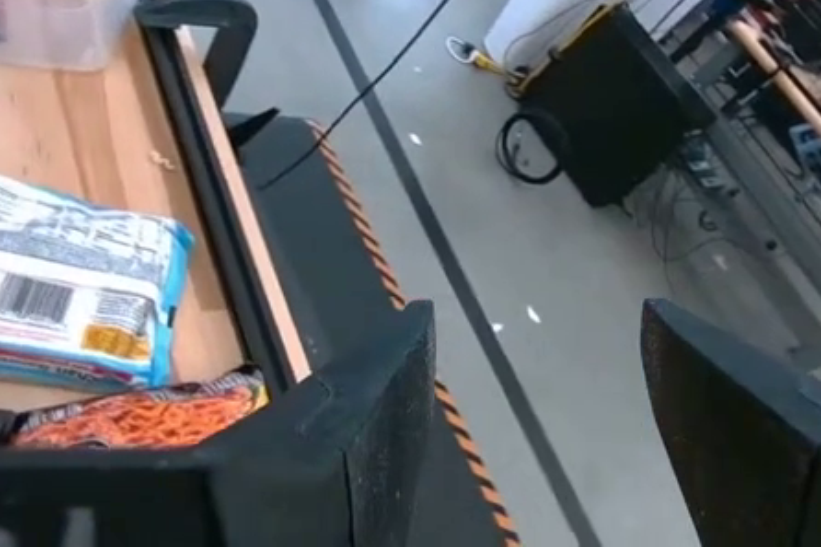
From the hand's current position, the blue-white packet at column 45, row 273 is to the left.
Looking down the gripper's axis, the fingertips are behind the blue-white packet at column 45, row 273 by 18.3 cm.
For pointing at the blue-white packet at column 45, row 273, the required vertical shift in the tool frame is down.
